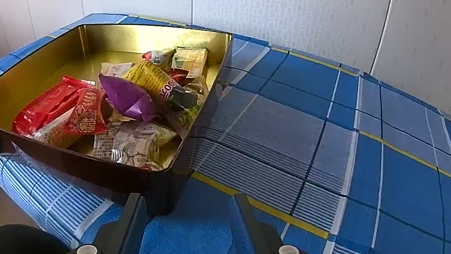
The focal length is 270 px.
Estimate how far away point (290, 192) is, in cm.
21.5
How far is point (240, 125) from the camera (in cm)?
28.5
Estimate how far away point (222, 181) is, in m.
0.227
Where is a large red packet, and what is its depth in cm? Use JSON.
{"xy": [60, 98], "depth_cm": 29.2}
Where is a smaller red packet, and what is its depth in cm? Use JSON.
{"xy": [84, 120], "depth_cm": 21.5}
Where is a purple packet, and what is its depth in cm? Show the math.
Location: (131, 100)
Endpoints: (115, 107), (137, 85)
Apparent size = √((137 - 115)² + (107 - 85)²) = 31 px
Physical size ≈ 2.8 cm
Depth = focal length · physical size / apparent size = 270 · 2.8 / 31 = 24.4 cm
